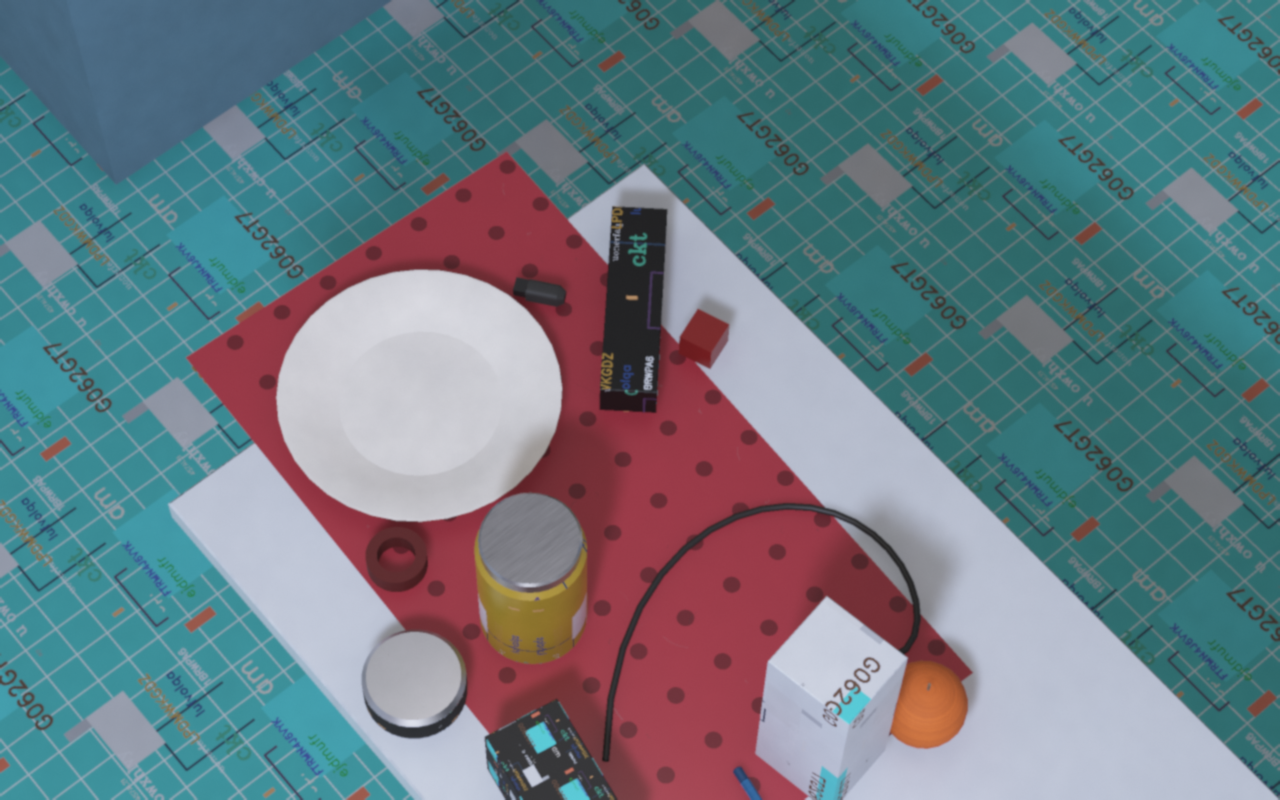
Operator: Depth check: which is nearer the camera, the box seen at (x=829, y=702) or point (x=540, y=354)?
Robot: the box seen at (x=829, y=702)
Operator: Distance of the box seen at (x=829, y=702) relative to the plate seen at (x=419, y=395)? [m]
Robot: 0.52 m
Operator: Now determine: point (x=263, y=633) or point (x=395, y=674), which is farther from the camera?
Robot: point (x=263, y=633)
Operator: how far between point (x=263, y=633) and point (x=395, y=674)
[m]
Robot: 1.02 m
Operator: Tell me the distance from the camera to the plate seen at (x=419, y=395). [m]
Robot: 2.53 m
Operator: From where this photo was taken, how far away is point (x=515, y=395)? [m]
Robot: 2.53 m
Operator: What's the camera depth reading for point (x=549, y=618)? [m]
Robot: 2.34 m
